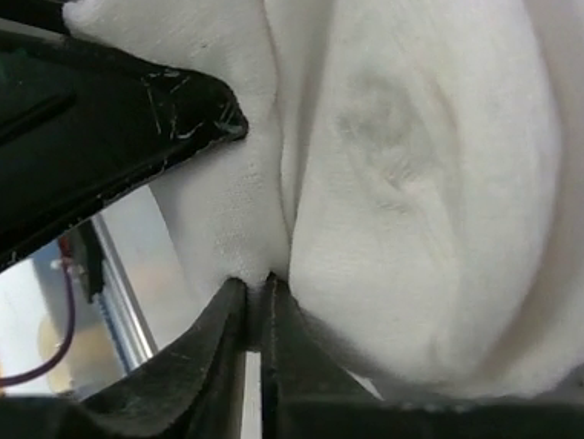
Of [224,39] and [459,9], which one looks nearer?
[459,9]

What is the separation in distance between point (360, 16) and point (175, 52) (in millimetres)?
41

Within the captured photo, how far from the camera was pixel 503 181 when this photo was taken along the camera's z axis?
7.3 cm

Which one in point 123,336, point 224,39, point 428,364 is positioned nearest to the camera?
point 428,364

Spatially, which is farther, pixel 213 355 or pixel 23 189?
pixel 23 189

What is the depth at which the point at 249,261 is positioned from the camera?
139 mm

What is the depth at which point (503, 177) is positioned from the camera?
0.073 metres

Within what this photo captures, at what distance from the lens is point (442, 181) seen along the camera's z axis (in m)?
0.089

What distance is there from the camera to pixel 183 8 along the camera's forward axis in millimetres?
117

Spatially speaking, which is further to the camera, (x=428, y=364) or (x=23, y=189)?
(x=23, y=189)

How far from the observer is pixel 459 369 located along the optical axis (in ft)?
0.288

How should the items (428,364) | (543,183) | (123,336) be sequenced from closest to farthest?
(543,183) → (428,364) → (123,336)

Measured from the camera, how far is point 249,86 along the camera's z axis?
0.405 feet

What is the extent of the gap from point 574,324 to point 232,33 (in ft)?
0.266

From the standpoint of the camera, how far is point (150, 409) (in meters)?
0.071

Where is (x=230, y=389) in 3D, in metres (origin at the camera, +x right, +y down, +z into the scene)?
(-0.012, 0.034, 0.121)

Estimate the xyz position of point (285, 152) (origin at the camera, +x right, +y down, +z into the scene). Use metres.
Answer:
(-0.001, -0.014, 0.126)

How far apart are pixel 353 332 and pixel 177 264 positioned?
0.508 ft

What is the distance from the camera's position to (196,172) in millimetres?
139

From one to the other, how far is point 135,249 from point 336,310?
8.71 inches

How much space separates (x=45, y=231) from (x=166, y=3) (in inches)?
2.15

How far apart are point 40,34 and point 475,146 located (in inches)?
3.46

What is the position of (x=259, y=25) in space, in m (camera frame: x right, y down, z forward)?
(-0.006, -0.038, 0.118)
